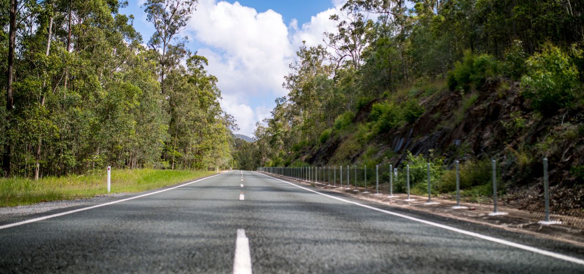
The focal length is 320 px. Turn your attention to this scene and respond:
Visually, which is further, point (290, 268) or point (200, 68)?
point (200, 68)

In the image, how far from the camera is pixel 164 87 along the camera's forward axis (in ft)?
141

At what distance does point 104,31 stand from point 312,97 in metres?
32.6

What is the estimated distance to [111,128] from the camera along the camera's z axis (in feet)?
71.9

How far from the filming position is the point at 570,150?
8.09 metres

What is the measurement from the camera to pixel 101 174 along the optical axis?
21.0 m

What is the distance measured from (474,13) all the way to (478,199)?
16.6 meters

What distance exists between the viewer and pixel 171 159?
50.2m

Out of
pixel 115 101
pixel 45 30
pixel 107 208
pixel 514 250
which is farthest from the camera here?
pixel 115 101

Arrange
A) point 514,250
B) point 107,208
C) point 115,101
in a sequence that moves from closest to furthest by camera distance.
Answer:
point 514,250 → point 107,208 → point 115,101

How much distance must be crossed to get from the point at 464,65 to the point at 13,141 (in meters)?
24.9

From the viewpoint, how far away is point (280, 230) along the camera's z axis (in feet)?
15.1

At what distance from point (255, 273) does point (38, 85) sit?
19387 mm

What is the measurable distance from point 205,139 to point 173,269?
55.8m

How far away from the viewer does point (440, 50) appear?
2522cm

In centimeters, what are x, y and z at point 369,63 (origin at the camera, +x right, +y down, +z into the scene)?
(885, -843, 3697)

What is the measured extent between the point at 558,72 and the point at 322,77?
3759 cm

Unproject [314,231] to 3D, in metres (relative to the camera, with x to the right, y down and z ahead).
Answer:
(0.31, 1.33, 4.56)

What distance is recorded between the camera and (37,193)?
1049 centimetres

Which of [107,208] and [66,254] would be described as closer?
[66,254]

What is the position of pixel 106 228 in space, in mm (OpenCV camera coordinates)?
(-2631, 1294, 4594)

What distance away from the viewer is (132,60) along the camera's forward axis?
95.0 ft

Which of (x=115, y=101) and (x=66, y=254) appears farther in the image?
(x=115, y=101)
